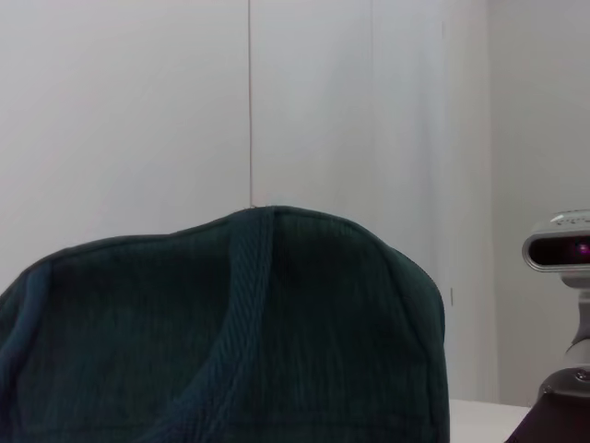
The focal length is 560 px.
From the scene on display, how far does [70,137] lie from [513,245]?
1.33 m

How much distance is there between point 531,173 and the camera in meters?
1.53

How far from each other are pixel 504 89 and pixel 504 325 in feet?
2.15

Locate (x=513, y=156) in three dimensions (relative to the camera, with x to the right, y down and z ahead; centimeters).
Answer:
(61.9, -18.7, 156.5)

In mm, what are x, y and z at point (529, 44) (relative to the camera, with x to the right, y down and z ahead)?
(660, -493, 1557)

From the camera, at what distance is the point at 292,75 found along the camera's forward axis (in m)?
0.80

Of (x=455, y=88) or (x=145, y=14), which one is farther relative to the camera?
(x=455, y=88)

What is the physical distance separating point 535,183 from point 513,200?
0.237ft

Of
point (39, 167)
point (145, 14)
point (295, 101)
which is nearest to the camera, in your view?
point (39, 167)

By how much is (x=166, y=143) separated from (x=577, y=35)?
132.2 centimetres

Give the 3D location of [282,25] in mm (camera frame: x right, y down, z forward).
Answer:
(-9, -277, 787)

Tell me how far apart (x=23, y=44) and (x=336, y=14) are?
55.6 cm

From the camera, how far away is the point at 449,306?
1262 millimetres

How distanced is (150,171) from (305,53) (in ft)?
1.17

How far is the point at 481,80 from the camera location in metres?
1.54

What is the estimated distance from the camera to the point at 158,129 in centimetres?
59.5

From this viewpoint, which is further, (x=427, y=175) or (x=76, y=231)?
(x=427, y=175)

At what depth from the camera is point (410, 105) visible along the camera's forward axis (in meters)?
1.13

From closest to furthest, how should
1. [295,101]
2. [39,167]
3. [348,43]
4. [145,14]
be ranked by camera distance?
[39,167]
[145,14]
[295,101]
[348,43]

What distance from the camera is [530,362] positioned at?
151.4 cm

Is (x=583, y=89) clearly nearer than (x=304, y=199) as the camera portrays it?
No

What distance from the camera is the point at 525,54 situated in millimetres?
1563

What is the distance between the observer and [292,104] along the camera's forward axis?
2.610ft
